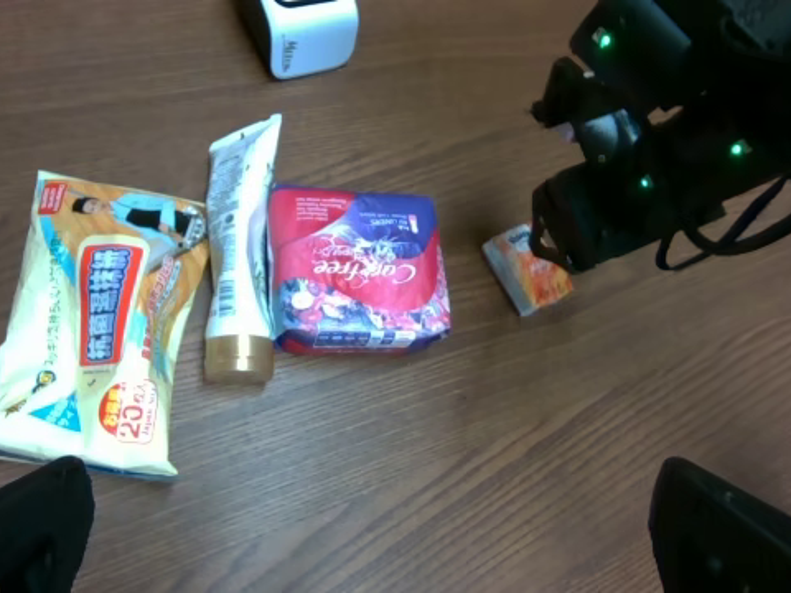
if the hand moves 0.4 m straight ahead, does it still fall short of the tube
True or false?
false
The tube, relative to the gripper: left side or right side?
left
